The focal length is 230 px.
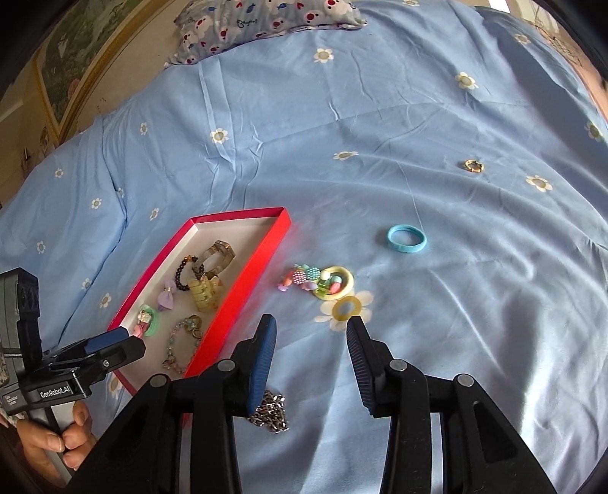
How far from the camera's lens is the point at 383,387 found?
0.07m

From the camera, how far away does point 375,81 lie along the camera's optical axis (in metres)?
0.38

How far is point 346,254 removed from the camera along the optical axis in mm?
235

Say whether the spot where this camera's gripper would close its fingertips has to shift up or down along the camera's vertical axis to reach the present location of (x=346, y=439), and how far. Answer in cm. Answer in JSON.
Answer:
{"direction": "down", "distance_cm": 7.1}

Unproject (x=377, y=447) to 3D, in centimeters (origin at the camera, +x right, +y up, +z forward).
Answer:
(4.0, -10.9, 10.0)

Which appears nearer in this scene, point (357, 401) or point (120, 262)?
point (357, 401)

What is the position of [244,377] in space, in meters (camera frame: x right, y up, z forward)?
(-0.023, -0.041, 0.073)

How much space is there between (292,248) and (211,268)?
12.0 cm

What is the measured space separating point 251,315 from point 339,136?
38.5 centimetres

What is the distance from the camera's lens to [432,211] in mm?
214

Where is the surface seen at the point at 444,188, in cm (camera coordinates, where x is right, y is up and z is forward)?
(16.3, 8.6, 23.7)

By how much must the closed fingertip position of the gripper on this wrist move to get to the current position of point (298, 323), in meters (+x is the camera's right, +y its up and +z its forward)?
(-0.010, -0.018, 0.066)

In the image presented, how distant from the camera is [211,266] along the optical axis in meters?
0.30

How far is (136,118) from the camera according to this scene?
50.5 centimetres

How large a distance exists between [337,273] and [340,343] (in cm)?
7.1

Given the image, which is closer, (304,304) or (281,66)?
(304,304)

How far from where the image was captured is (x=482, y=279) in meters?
0.15

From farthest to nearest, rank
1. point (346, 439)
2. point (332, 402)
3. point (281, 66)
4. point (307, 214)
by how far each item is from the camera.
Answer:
1. point (281, 66)
2. point (307, 214)
3. point (332, 402)
4. point (346, 439)

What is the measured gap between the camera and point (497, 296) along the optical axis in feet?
0.45

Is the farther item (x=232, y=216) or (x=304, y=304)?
(x=232, y=216)

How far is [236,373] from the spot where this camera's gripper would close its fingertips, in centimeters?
6.1

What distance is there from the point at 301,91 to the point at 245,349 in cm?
54.7

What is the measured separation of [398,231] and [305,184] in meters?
0.18

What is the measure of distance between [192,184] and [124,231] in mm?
395

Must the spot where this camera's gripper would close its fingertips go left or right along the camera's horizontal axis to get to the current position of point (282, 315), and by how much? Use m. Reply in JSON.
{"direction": "left", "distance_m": 0.025}

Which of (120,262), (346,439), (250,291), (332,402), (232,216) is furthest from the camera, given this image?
(120,262)

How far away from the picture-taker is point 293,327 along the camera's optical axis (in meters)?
0.19
